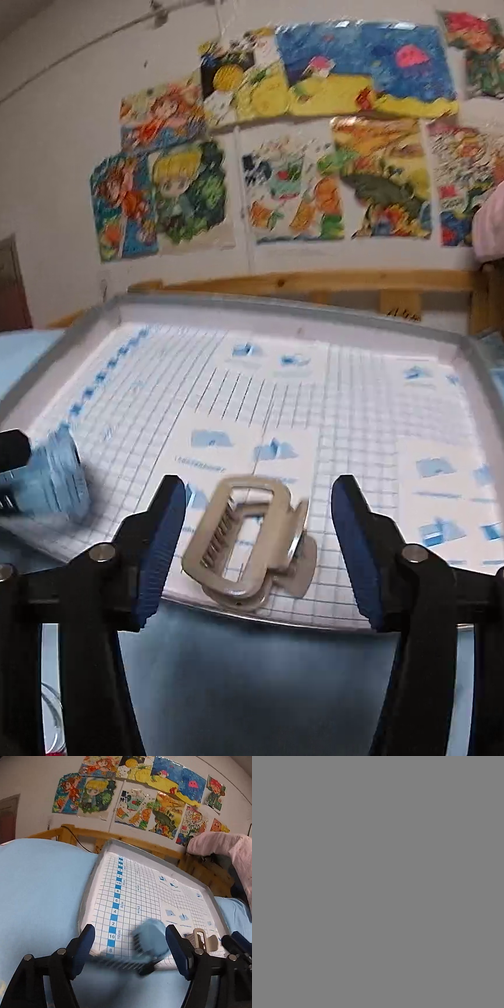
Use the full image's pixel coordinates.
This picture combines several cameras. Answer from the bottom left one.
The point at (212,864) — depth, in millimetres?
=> approx. 744 millimetres
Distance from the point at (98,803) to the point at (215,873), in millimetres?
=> approx. 996 millimetres
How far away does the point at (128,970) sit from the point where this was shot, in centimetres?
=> approx. 13.4 centimetres
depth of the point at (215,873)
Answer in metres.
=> approx. 0.708 metres
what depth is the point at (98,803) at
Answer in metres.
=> approx. 0.830 metres
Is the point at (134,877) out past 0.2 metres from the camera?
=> yes
